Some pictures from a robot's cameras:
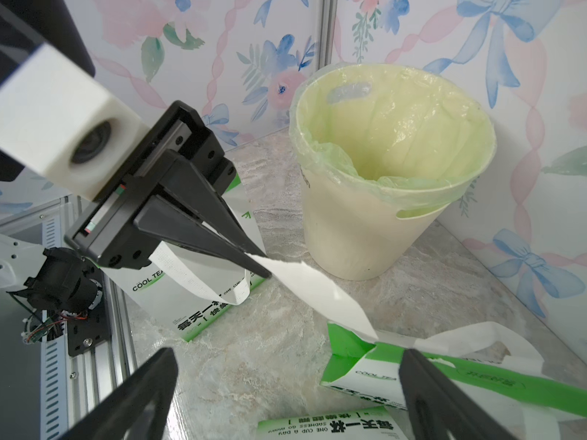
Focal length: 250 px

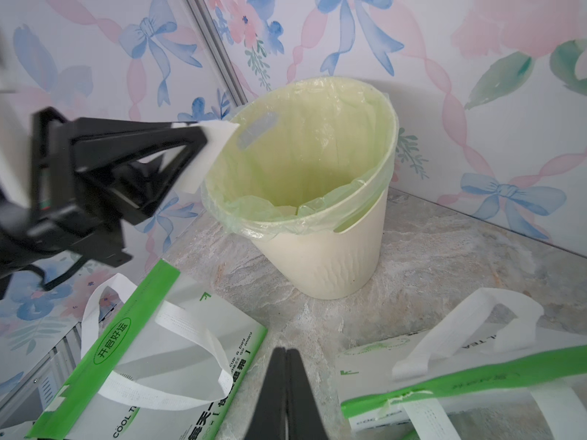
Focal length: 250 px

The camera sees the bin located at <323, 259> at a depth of 0.340 meters.
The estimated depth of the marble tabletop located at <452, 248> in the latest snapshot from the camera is 0.490 meters.
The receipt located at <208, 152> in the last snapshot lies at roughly 0.196 meters from the camera.
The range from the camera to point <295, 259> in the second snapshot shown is 0.344 meters.
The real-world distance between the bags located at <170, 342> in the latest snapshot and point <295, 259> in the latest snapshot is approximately 0.196 meters.
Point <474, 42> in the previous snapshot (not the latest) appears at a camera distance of 0.425 meters.
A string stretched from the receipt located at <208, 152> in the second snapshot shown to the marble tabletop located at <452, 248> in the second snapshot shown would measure 0.496 meters.
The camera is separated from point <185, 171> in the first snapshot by 0.141 meters.
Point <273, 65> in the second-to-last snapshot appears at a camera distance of 0.704 meters.
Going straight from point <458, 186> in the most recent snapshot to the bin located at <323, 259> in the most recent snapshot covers 0.358 meters.
